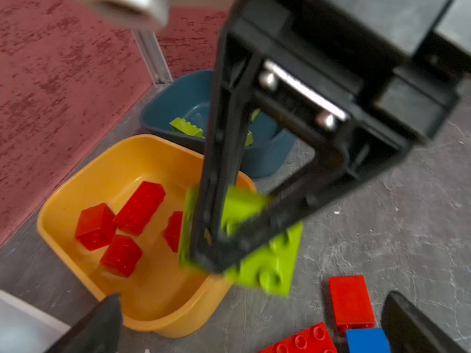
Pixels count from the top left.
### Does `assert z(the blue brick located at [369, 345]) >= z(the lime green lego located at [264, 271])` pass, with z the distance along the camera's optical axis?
yes

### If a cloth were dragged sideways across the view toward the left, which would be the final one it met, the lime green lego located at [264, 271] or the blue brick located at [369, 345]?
the lime green lego

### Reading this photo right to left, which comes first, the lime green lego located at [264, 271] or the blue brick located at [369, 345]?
the blue brick

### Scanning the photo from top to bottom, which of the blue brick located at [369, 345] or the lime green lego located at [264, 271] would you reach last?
the blue brick

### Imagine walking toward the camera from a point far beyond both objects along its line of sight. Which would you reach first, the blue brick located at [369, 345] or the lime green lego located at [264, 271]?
the blue brick

